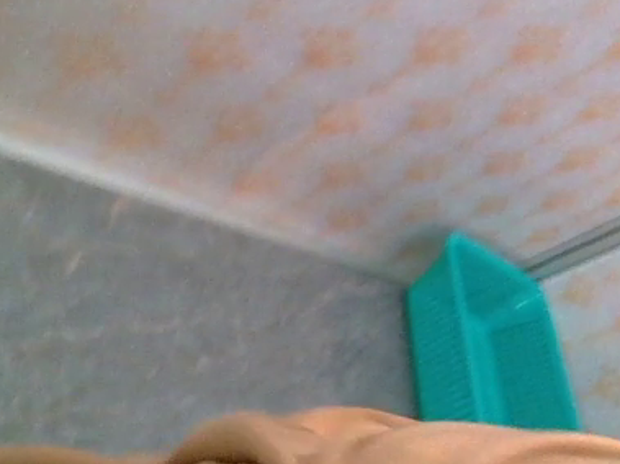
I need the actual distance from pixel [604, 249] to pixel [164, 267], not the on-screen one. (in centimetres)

~62.1 centimeters

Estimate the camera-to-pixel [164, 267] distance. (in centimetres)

~60.8 centimeters

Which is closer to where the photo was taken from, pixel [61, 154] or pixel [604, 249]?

pixel [61, 154]

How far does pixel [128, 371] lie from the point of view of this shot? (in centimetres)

~53.6 centimeters

